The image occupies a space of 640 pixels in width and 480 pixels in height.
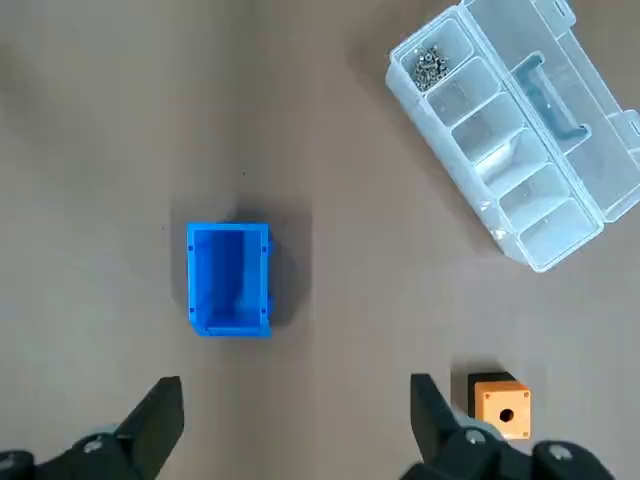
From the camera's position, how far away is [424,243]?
609 mm

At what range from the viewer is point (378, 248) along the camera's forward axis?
61.1 cm

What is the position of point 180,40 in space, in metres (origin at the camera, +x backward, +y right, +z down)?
(-0.582, -0.213, -0.305)

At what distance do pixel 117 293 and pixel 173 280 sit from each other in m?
0.095

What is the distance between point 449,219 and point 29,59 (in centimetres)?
69.0

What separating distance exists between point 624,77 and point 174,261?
746 mm

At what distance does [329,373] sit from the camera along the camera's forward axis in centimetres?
63.3

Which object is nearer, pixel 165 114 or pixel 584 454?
pixel 584 454

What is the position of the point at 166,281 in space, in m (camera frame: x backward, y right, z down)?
(-0.621, -0.249, 0.064)

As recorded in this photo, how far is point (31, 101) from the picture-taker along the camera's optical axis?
0.594 metres

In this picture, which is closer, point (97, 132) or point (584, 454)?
point (584, 454)

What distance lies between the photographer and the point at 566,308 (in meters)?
0.617

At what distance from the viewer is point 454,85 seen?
56.4 cm

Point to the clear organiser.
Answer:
(520, 139)

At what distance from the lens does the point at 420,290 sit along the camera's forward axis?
617 mm

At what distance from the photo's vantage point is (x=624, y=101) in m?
0.583

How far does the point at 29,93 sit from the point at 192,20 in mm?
277
